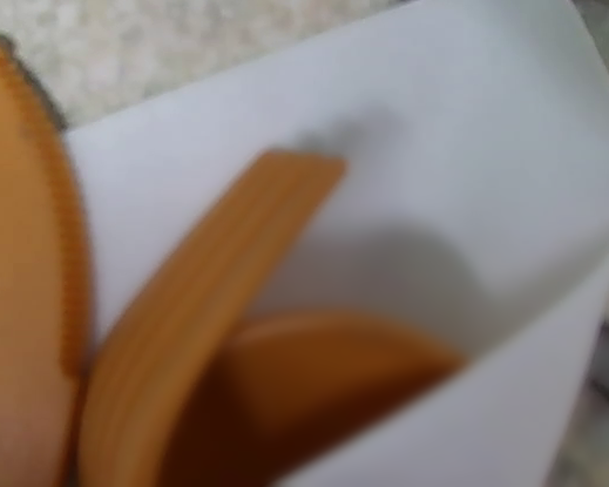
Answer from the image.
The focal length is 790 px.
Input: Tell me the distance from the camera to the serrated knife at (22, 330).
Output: About 3.1 inches.
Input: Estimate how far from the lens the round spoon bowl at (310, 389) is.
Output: About 2.9 inches.
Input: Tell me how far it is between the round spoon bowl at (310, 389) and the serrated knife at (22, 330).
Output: About 1.2 inches.
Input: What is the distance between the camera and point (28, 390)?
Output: About 3.1 inches.
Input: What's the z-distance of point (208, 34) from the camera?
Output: About 3.3 inches.
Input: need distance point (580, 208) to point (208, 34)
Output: About 1.9 inches.
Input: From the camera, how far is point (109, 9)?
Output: About 3.3 inches.
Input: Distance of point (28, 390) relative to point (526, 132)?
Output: About 2.5 inches.
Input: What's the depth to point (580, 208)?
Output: About 3.6 inches.
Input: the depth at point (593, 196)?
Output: About 3.6 inches.
